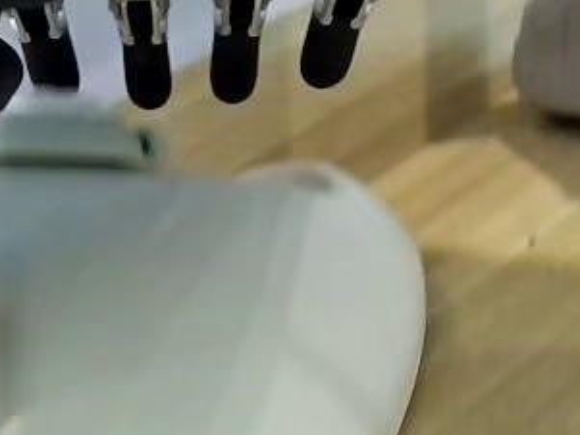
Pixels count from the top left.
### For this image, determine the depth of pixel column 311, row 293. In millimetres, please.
It's about 157 mm away.

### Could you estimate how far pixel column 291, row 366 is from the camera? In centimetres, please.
About 14.3 cm from the camera.

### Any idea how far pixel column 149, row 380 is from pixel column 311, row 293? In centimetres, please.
Best guess: 4.6 cm.

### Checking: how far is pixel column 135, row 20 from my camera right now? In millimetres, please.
I'd estimate 143 mm.

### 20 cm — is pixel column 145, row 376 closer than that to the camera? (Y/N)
Y

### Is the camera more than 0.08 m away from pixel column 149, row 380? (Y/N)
Y

